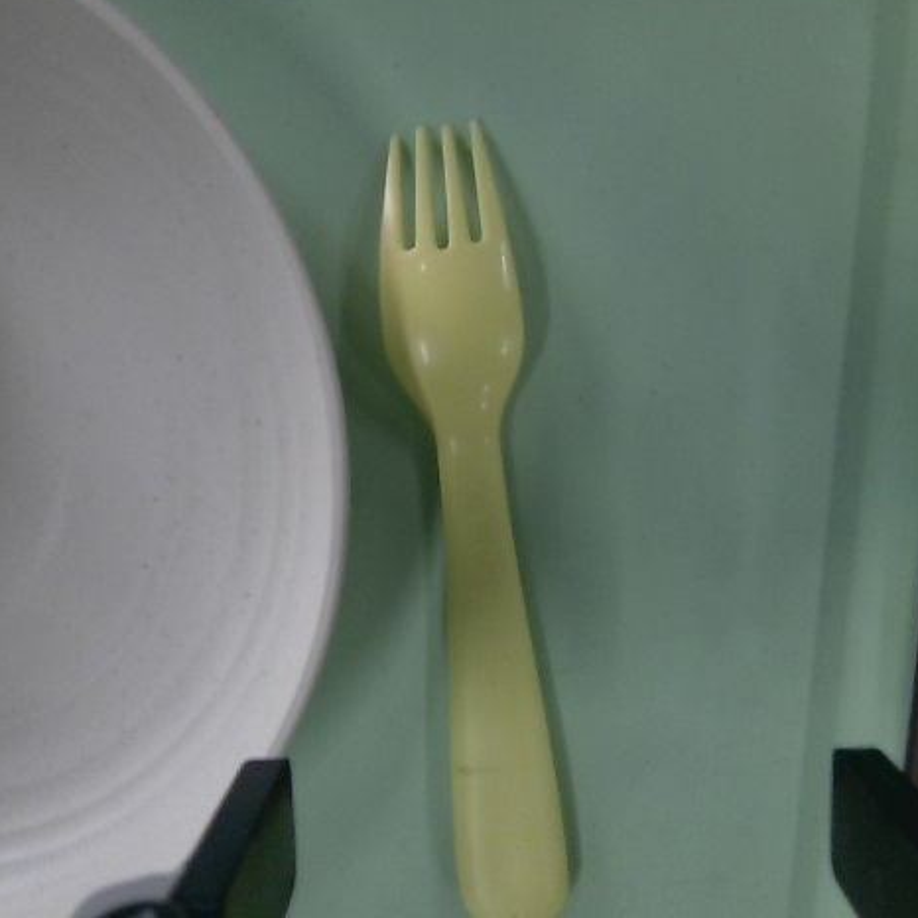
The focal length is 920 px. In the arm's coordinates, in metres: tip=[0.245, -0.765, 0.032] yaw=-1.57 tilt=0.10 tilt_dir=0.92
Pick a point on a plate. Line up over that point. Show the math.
Plate: pixel (101, 440)
Going straight down, the gripper lands at: (558, 742)
Offset right in the picture ≈ -0.087 m
Offset up in the picture ≈ 0.061 m
Picture right, in the arm's axes = (cos(yaw), sin(yaw)) = (cos(-1.57), sin(-1.57)) = (0.001, -1.000)
Picture up, in the arm's axes = (-sin(yaw), cos(yaw)) = (1.000, 0.001)
Move = offset right × picture right + offset up × picture up = -0.087 × (0.001, -1.000) + 0.061 × (1.000, 0.001) = (0.061, 0.087) m
Goal = tip + move = (0.245, -0.765) + (0.061, 0.087) = (0.306, -0.678) m
Distance to move = √(0.061² + 0.087²) = 0.106 m
Lined up already (within 0.02 m)? 0.106 ≥ 0.02, so no
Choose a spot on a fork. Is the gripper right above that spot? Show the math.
Fork: pixel (452, 316)
Going straight down, the gripper lands at: (558, 742)
Offset right in the picture ≈ -0.018 m
Offset up in the picture ≈ 0.082 m
Picture right, in the arm's axes = (cos(yaw), sin(yaw)) = (cos(-1.57), sin(-1.57)) = (0.001, -1.000)
Picture up, in the arm's axes = (-sin(yaw), cos(yaw)) = (1.000, 0.001)
Move = offset right × picture right + offset up × picture up = -0.018 × (0.001, -1.000) + 0.082 × (1.000, 0.001) = (0.082, 0.018) m
Goal = tip + move = (0.245, -0.765) + (0.082, 0.018) = (0.327, -0.747) m
Distance to move = √(0.082² + 0.018²) = 0.084 m
Lined up (within 0.02 m)? 0.084 ≥ 0.02, so no
